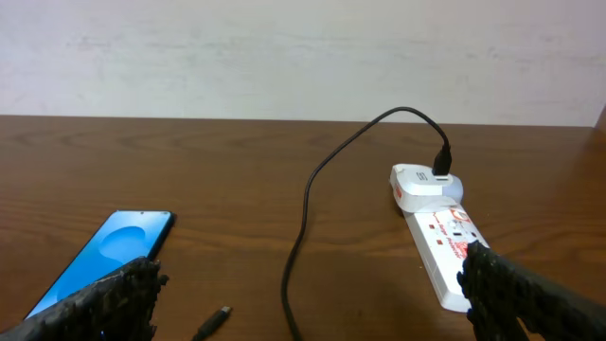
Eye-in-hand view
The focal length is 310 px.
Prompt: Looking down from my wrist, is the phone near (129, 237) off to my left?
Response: yes

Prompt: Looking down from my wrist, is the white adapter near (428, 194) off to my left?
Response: no

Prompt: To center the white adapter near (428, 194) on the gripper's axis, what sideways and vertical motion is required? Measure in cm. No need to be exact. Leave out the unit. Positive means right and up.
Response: [13, -9]

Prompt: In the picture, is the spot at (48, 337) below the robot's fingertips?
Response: yes

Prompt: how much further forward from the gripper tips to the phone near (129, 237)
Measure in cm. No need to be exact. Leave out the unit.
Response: 19

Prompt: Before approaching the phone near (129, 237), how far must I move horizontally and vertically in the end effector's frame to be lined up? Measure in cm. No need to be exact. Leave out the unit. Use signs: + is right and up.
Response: [-18, -13]

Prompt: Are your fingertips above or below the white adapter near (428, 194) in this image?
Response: below

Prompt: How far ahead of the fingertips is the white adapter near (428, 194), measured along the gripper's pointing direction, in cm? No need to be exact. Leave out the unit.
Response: 21

